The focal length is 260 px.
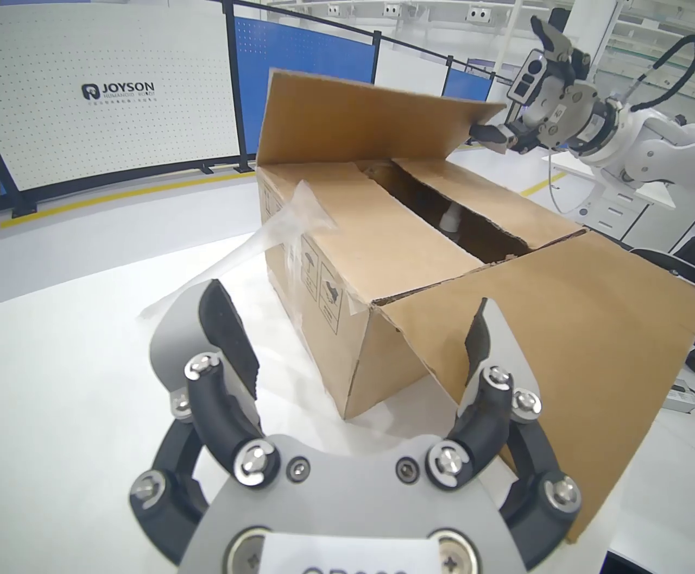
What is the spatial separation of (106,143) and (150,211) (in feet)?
1.838

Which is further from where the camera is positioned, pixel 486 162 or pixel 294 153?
pixel 486 162

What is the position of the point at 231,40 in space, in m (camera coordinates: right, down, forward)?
(-0.872, -1.745, 1.707)

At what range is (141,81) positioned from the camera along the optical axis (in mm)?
1519

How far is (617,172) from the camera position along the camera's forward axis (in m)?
0.304

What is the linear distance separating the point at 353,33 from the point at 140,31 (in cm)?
174.1

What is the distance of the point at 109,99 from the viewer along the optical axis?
1.464 metres

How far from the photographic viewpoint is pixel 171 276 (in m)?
0.362

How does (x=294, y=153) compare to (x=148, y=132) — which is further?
(x=148, y=132)

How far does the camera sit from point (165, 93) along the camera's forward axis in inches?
64.72

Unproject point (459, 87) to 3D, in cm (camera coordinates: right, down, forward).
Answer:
(142.8, -273.5, 341.0)

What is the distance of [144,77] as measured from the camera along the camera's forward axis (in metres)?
1.518

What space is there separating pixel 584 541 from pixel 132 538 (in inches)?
14.51

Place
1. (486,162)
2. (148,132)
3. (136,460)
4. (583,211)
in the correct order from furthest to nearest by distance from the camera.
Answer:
(486,162), (148,132), (583,211), (136,460)

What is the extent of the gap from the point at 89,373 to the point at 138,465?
0.392 feet

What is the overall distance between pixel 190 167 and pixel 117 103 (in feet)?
1.938

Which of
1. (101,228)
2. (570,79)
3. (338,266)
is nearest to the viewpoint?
(338,266)

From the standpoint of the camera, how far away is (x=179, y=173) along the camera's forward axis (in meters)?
2.061

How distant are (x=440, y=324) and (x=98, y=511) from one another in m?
0.287

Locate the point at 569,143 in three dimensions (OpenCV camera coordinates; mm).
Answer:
(272, -183, 307)

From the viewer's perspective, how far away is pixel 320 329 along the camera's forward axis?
0.754ft

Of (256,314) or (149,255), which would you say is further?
(149,255)

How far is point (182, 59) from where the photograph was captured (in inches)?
62.80
